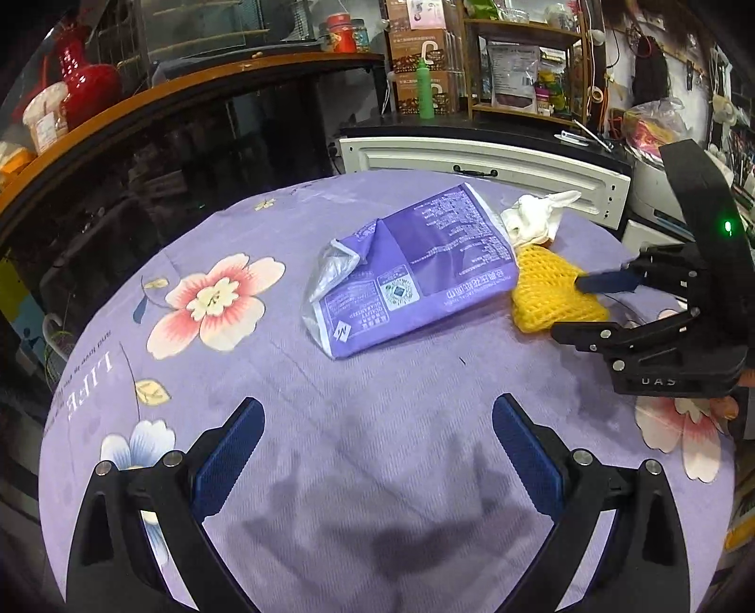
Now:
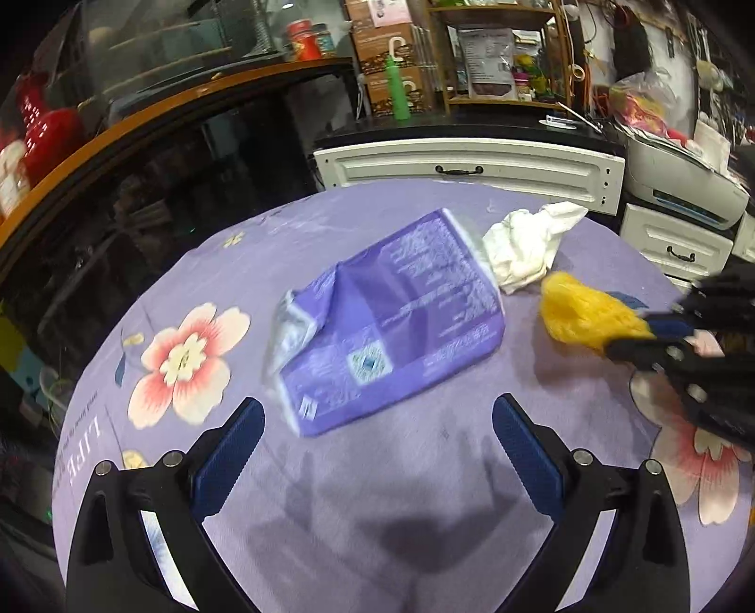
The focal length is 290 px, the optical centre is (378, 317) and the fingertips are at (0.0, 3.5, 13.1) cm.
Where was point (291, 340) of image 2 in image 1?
[335, 270]
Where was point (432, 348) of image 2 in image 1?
[454, 283]
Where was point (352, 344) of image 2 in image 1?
[385, 279]
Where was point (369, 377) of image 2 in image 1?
[398, 303]
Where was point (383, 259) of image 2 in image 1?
[416, 216]
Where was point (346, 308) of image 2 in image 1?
[382, 252]
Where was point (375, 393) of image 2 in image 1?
[404, 318]
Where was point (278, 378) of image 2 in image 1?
[317, 305]
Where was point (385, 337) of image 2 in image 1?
[414, 272]
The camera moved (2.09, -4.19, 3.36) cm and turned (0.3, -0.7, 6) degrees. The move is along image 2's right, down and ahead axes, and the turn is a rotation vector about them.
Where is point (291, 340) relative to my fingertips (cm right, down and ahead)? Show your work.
Match in image 1: (335, 270)
Lens distortion: small
Corrected for the turn = (335, 270) rotated by (-0.3, 0.7, -6) degrees = (334, 276)
Disparity in y = 276 - 340 = -64 px
Pixels from centre = 276 - 317 = -41 px
Depth = (focal length * move down - pixels from centre * move ahead) / disparity = (290 * (-4.19) - (-41) * 3.36) / (-64) = (-1215.1 - (-137.76)) / (-64) = -1077.34 / (-64) = 16.8 cm
Right of the camera = (x - centre x) * depth / focal length = (291 - 378) * 16.8 / 290 = -5.0 cm
Down from the camera = (y - centre y) * depth / focal length = (340 - 317) * 16.8 / 290 = 1.3 cm
Offset = (right, down, depth) - fingertips = (-5.0, 1.3, 16.8) - (0.0, 3.5, 13.1) = (-5.0, -2.2, 3.7) cm
Between the fingers? no
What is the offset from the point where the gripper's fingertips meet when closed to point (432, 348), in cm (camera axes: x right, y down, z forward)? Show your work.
Match in image 1: (454, 283)
Lens distortion: small
Corrected for the turn = (454, 283) rotated by (-0.3, 0.7, -6) degrees = (454, 276)
Disparity in y = 276 - 348 = -72 px
Pixels from centre = 276 - 317 = -41 px
Depth = (focal length * move down - pixels from centre * move ahead) / disparity = (290 * (-4.19) - (-41) * 3.36) / (-72) = (-1215.1 - (-137.76)) / (-72) = -1077.34 / (-72) = 15.0 cm
Right of the camera = (x - centre x) * depth / focal length = (432 - 378) * 15.0 / 290 = 2.8 cm
Down from the camera = (y - centre y) * depth / focal length = (348 - 317) * 15.0 / 290 = 1.6 cm
Offset = (right, down, depth) - fingertips = (2.8, 1.6, 15.0) - (0.0, 3.5, 13.1) = (2.8, -1.9, 1.9) cm
Between the fingers? no
